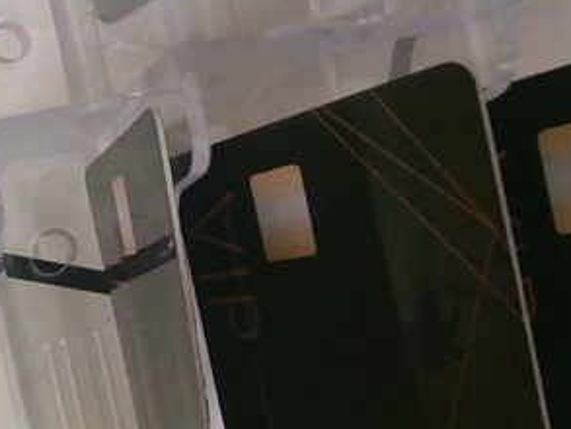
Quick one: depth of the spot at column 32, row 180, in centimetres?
Close to 13.0 centimetres.
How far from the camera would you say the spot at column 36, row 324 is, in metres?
That's 0.129 metres.
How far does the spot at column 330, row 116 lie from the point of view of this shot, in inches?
I'd estimate 3.5 inches.
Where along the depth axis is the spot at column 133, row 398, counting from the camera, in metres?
0.132 metres or so.
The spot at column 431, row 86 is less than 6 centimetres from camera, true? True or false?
false
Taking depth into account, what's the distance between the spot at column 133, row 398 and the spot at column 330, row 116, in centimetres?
~6.9 centimetres
